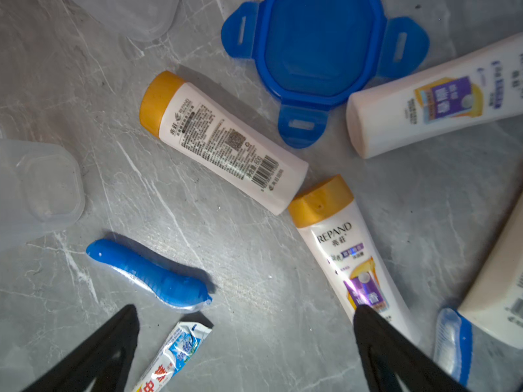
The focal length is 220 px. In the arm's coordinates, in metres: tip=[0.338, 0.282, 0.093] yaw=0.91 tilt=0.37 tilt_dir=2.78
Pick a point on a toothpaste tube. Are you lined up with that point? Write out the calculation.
Toothpaste tube: pixel (188, 335)
Where the gripper would land: (258, 247)
Gap right in the picture ≈ -0.058 m
Gap up in the picture ≈ -0.073 m
Picture right, in the arm's axes = (cos(yaw), sin(yaw)) = (cos(0.91), sin(0.91)) = (0.614, 0.790)
Picture up, in the arm's axes = (-sin(yaw), cos(yaw)) = (-0.790, 0.614)
Move = gap right × picture right + gap up × picture up = -0.058 × (0.614, 0.790) + (-0.073) × (-0.790, 0.614) = (0.022, -0.091) m
Goal = tip + move = (0.338, 0.282) + (0.022, -0.091) = (0.360, 0.191) m
Length of the move = √(0.022² + (-0.091)²) = 0.094 m
Lined up (within 0.02 m)? 0.094 ≥ 0.02, so no
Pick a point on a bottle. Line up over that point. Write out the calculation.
Bottle: pixel (506, 79)
Where the gripper would land: (258, 247)
Gap right in the picture ≈ 0.139 m
Gap up in the picture ≈ 0.107 m
Picture right, in the arm's axes = (cos(yaw), sin(yaw)) = (cos(0.91), sin(0.91)) = (0.614, 0.790)
Picture up, in the arm's axes = (-sin(yaw), cos(yaw)) = (-0.790, 0.614)
Move = gap right × picture right + gap up × picture up = 0.139 × (0.614, 0.790) + 0.107 × (-0.790, 0.614) = (0.001, 0.176) m
Goal = tip + move = (0.338, 0.282) + (0.001, 0.176) = (0.339, 0.458) m
Length of the move = √(0.001² + 0.176²) = 0.176 m
Lined up before the move (within 0.02 m)? 0.176 ≥ 0.02, so no
